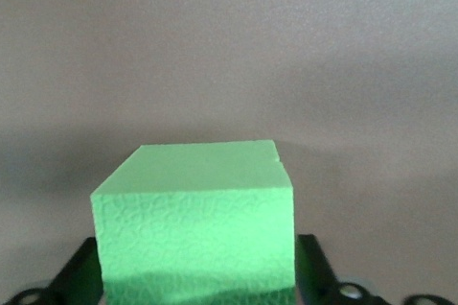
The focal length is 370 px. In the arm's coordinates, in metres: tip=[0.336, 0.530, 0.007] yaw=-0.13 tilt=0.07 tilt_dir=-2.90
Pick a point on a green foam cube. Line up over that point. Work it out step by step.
Green foam cube: at (195, 246)
Going straight down, the gripper lands at: (203, 244)
Offset right in the image ≈ 0.006 m (measured parallel to the ground, though from here the point appears left of the landing spot)
Offset up in the image ≈ 0.027 m
Image right, in the arm's axes = (cos(yaw), sin(yaw)) = (cos(-0.13), sin(-0.13)) = (0.992, -0.130)
Image up, in the arm's axes = (-sin(yaw), cos(yaw)) = (0.130, 0.992)
Move = offset right × image right + offset up × image up = 0.006 × (0.992, -0.130) + 0.027 × (0.130, 0.992) = (0.009, 0.026) m
Target = tip + move = (0.336, 0.530) + (0.009, 0.026) = (0.345, 0.556) m
Length of the move = √(0.009² + 0.026²) = 0.028 m
Lined up before the move (within 0.02 m)? 0.028 ≥ 0.02, so no
